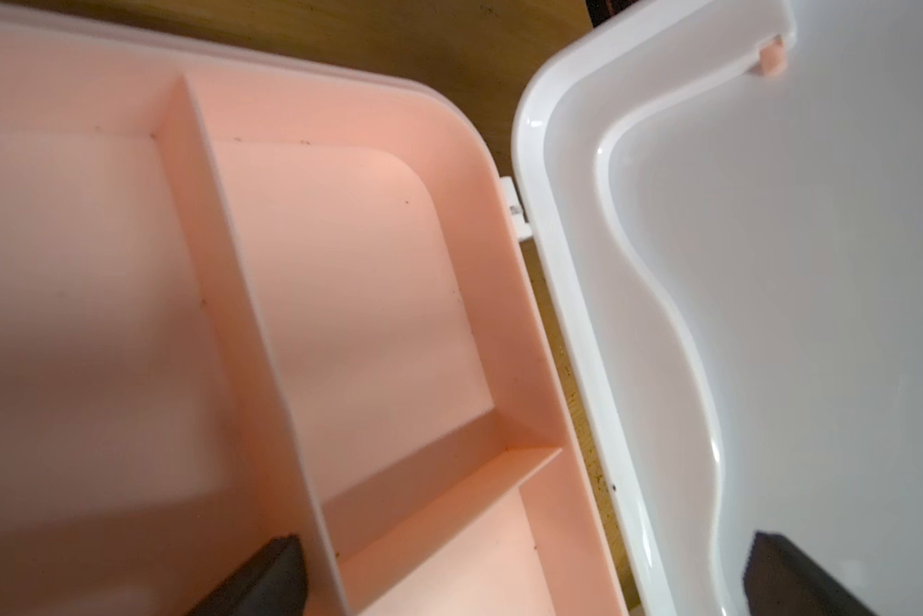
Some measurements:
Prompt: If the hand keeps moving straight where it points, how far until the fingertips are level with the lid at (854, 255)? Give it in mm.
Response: Something like 67 millimetres.

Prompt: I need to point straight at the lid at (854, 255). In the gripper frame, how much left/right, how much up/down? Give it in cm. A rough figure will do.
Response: It's 10 centimetres to the right and 4 centimetres up.

